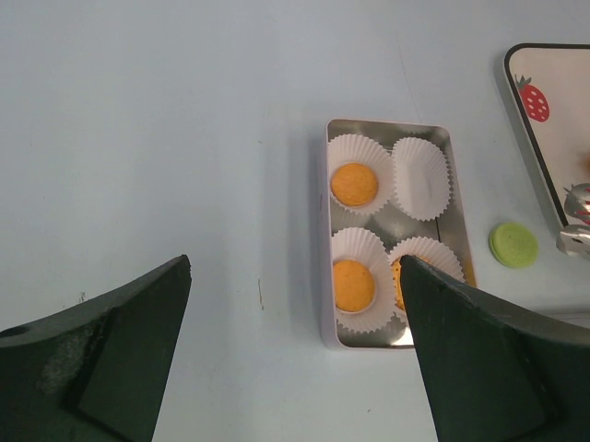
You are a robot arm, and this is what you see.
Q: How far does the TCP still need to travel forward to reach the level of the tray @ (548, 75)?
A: 323 mm.
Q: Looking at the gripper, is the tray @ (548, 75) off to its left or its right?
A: Should be right.
